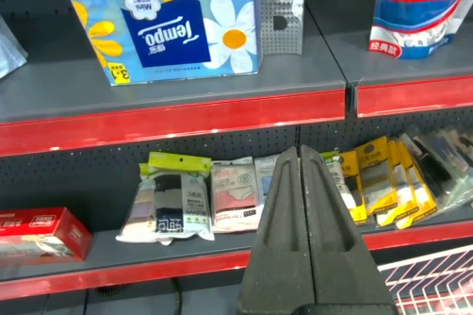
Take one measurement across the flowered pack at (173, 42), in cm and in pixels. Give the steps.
Actual size ≈ 20.5 cm
Endpoints: (90, 42), (259, 42)
Size in pixels = 259 − 90 = 169 px
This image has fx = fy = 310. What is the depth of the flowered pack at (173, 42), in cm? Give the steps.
Distance = focal length × actual size / size in pixels = 310 × 20.5 / 169 = 37.6 cm
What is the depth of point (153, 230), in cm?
70.7
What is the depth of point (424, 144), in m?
0.861
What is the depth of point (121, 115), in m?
0.379
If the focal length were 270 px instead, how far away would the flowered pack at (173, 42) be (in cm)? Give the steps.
Distance = focal length × actual size / size in pixels = 270 × 20.5 / 169 = 32.8 cm
